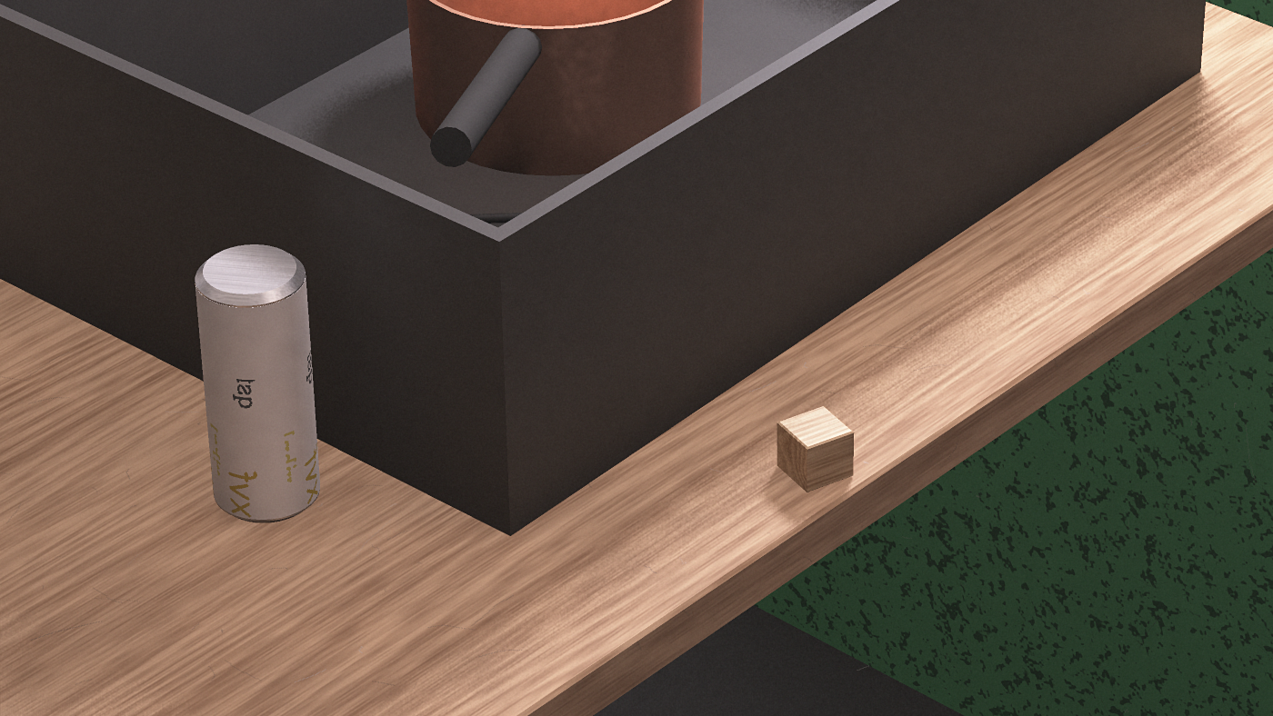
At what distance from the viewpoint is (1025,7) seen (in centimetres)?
218.9

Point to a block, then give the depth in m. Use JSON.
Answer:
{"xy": [815, 449], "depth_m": 2.006}

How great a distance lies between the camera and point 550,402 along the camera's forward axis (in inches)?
77.82

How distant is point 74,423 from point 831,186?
1.341 ft

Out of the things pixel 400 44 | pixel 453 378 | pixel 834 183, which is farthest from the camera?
pixel 400 44

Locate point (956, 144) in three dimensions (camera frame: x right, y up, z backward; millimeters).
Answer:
(172, 115, -2184)

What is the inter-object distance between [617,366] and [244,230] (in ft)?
0.655

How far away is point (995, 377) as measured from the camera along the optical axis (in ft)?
6.898

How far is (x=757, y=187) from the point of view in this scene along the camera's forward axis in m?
2.050

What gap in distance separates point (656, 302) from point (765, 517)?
0.120 m

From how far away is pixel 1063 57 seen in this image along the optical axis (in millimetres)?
2240

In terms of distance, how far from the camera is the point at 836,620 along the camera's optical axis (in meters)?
3.095

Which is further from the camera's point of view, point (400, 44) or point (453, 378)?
point (400, 44)

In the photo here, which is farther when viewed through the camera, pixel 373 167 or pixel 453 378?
pixel 373 167

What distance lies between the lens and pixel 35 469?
6.708 ft

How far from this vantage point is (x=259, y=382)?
1.953m

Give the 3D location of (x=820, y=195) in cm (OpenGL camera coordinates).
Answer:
(9.5, 8.4, -209.8)

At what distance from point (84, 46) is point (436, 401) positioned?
0.877 ft
